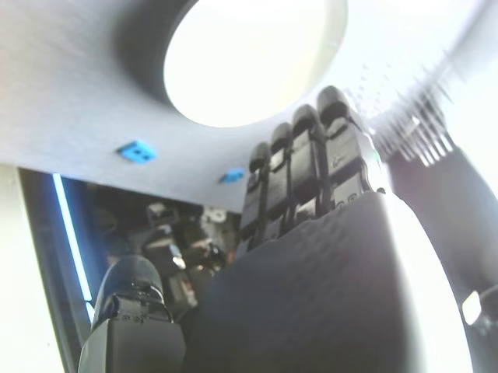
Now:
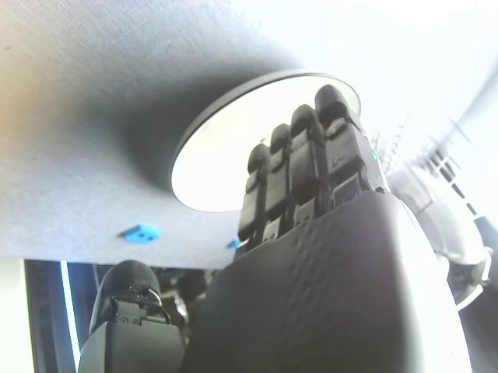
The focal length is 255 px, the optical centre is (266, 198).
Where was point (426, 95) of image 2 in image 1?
[421, 15]
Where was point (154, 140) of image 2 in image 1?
[148, 35]
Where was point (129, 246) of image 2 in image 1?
[126, 165]
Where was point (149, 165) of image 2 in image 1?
[142, 66]
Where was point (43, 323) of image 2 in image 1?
[47, 246]
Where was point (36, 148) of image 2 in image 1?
[34, 31]
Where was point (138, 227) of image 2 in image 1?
[134, 143]
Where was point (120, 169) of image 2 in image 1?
[115, 68]
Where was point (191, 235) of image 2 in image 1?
[185, 161]
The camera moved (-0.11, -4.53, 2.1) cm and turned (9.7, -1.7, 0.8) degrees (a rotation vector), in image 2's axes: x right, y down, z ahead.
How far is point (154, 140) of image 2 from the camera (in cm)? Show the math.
Same point in image 1: (148, 35)
Lens distortion: small
Corrected for the turn = (148, 35) rotated by (-9.7, 1.7, -0.8) degrees = (165, 93)
Parallax in y = 93 - 140 = -47 px
Pixels from centre = 93 - 198 = -105 px
Depth = (focal length × move down - pixels from centre × move ahead) / parallax = (255 × (-4.53) - (-105) × 2.1) / (-47) = (-1155.15 - (-220.5)) / (-47) = -934.65 / (-47) = 19.9 cm
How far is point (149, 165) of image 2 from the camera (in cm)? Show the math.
Same point in image 1: (142, 66)
Lens distortion: small
Corrected for the turn = (142, 66) rotated by (-9.7, 1.7, -0.8) degrees = (158, 120)
Parallax in y = 120 - 165 = -45 px
Pixels from centre = 120 - 198 = -78 px
Depth = (focal length × move down - pixels from centre × move ahead) / parallax = (255 × (-4.53) - (-78) × 2.1) / (-45) = (-1155.15 - (-163.8)) / (-45) = -991.35 / (-45) = 22.0 cm
